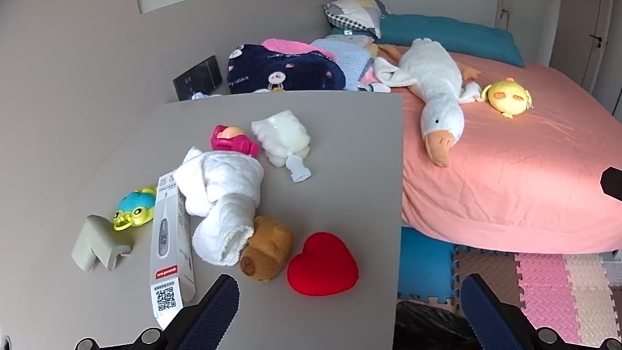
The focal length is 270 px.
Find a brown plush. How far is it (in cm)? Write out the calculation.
Position in the image: (267, 252)
Opposite edges: (247, 243), (288, 258)
Size in the image = √((288 − 247)² + (258 − 243)²) = 44 px
Actual size ≈ 3.0 cm
Depth = focal length × actual size / size in the image = 270 × 3.0 / 44 = 18.4 cm
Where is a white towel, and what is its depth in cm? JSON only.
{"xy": [220, 184], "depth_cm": 19.5}
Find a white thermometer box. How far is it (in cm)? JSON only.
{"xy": [171, 250], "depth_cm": 17.7}
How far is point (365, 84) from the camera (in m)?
0.889
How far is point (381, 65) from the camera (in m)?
0.981
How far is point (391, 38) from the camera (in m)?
1.556
